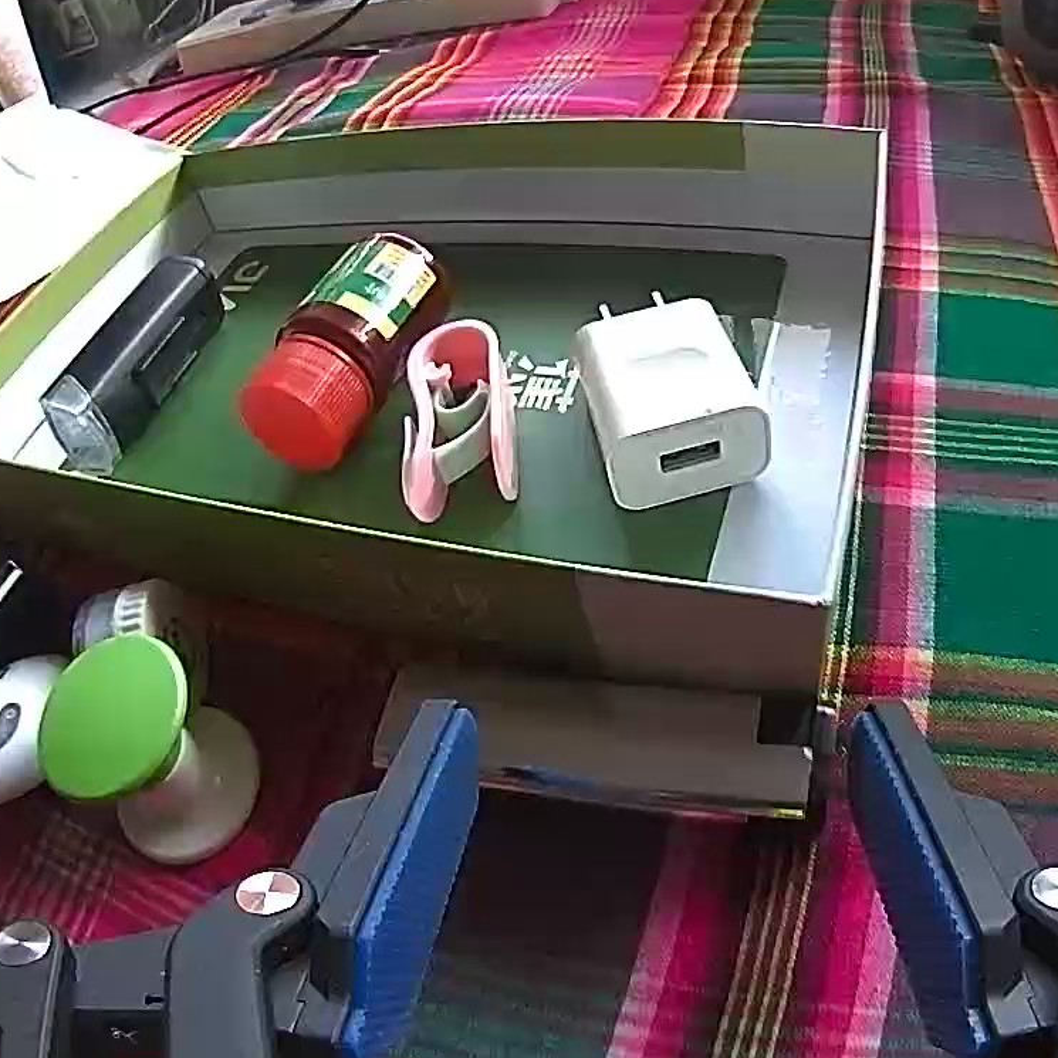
- Suppose the pink clip is centered in the frame; which way should the camera turn to center the white charger instead, right or left?
- right
- Suppose a robot drags the red-capped bottle at 342,368 a little to the left. Relative to the image, is that toward the centre or away from the centre?
- away from the centre
- If the red-capped bottle at 342,368 slid sideways at a constant speed, which way, left or right, would get it out of the photo later?
- right
- Working leftmost-first in the camera view, which should be grasped before the other, the white charger or the pink clip?
- the pink clip
